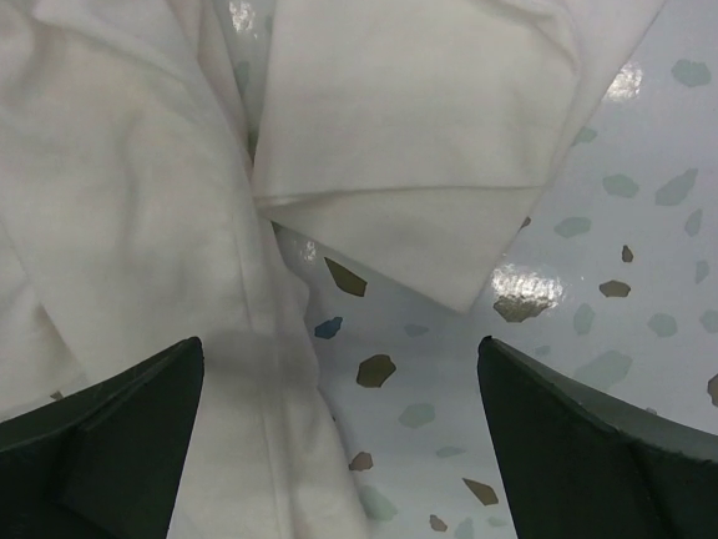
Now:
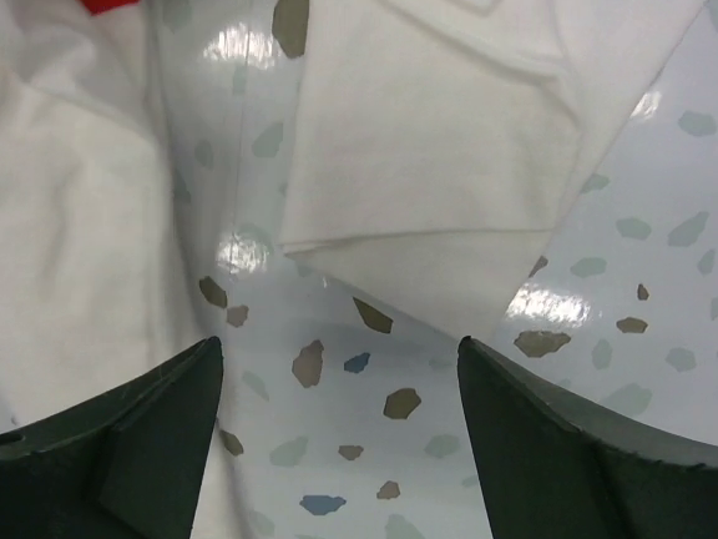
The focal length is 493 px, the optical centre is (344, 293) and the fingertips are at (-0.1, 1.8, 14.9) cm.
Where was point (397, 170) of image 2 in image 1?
[379, 119]
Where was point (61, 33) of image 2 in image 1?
out of view
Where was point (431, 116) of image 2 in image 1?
[419, 59]
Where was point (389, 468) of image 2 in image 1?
[362, 439]
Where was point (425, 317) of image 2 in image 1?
[407, 281]
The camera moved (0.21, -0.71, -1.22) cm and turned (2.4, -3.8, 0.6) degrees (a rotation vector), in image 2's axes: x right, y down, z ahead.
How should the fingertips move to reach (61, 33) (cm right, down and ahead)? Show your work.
Same point in image 1: out of view, so can't triangulate
Depth by eye ≈ 14.5 cm
Right of the camera ≈ -8.5 cm
Down from the camera ≈ -7.8 cm
From the fingertips = (right, down, depth) - fingertips = (-8.5, -7.8, 14.5) - (-0.1, 1.8, 14.9) = (-8.4, -9.6, -0.4) cm
Between the fingers? no
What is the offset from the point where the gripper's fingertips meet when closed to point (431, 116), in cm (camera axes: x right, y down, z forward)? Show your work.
Same point in image 1: (419, 59)
Lens distortion: small
Corrected for the turn = (419, 59) rotated by (-2.4, 3.8, -0.6) degrees = (449, 80)
Disparity in y = 80 - 116 = -36 px
Pixels from centre = 80 - 293 = -213 px
Depth = (focal length · move down - pixels from centre · move ahead) / disparity = (493 · (-0.71) - (-213) · (-1.22)) / (-36) = (-350.03 - 259.86) / (-36) = -609.89 / (-36) = 16.9 cm
Right of the camera = (x - centre x) · depth / focal length = (431 - 344) · 16.9 / 493 = 3.0 cm
Down from the camera = (y - centre y) · depth / focal length = (116 - 293) · 16.9 / 493 = -6.1 cm
From the fingertips = (right, down, depth) - fingertips = (3.0, -6.1, 16.9) - (-0.1, 1.8, 14.9) = (3.1, -7.9, 2.0) cm
Between the fingers? no
